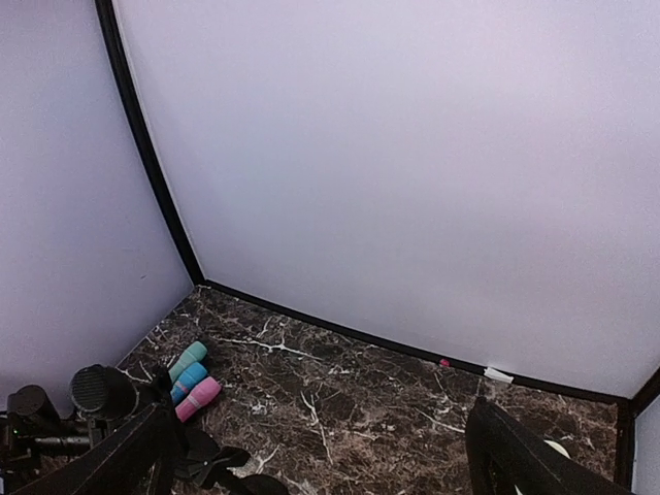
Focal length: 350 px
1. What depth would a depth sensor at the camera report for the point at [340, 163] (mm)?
It's 560mm away.
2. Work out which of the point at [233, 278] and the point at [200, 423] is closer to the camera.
The point at [200, 423], by the look of it.
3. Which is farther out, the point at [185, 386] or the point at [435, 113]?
Probably the point at [185, 386].
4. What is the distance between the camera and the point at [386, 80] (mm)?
It's about 441mm away.
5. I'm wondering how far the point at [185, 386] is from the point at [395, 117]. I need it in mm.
644mm
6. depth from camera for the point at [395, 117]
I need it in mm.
It's about 468mm away.
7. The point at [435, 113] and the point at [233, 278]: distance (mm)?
Approximately 696mm.
